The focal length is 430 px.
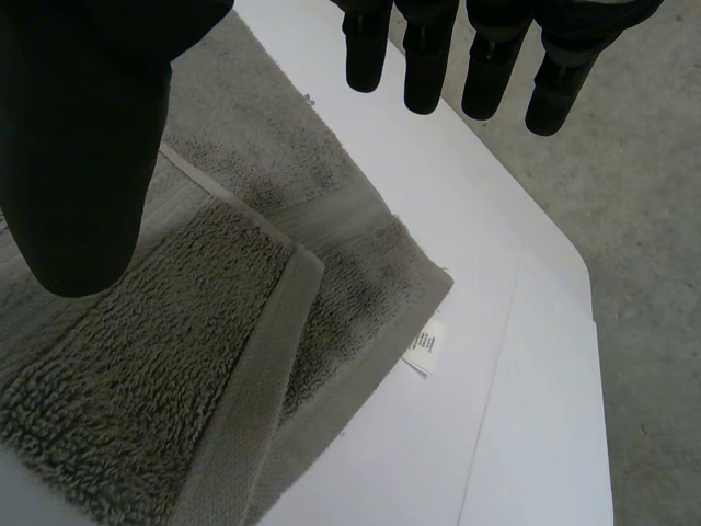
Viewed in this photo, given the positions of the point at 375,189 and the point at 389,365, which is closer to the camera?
the point at 389,365

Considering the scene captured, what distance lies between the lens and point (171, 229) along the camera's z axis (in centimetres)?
18.5

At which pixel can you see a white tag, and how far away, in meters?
(424, 347), 0.260 meters

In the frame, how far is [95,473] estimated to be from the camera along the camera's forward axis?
122 mm

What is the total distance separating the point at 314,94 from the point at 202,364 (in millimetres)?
265

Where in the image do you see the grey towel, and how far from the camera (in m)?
(142,362), 0.144 m

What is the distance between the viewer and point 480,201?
0.467m

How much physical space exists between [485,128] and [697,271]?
34.9 centimetres

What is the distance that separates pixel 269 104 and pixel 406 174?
140mm

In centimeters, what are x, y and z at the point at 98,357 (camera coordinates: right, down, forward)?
(-7.9, 3.1, 13.7)

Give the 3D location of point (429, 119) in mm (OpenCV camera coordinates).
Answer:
(102, -170, 526)

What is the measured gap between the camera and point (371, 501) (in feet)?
0.603

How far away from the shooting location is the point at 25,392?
121 millimetres

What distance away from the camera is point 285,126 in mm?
293

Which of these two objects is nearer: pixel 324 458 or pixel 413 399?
pixel 324 458

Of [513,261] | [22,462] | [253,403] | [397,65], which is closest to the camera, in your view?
[22,462]

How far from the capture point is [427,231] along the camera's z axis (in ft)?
1.124

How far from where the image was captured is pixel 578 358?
39.5 cm

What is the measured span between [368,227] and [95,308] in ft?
0.585
